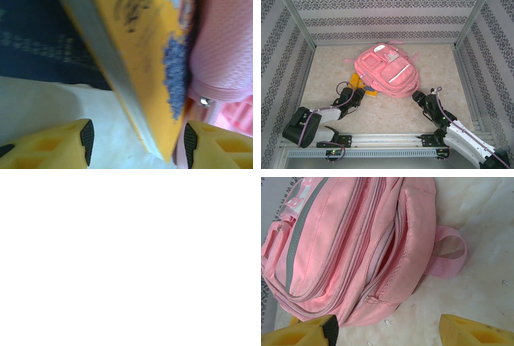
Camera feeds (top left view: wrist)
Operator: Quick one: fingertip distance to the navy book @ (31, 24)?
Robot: 2.8 in
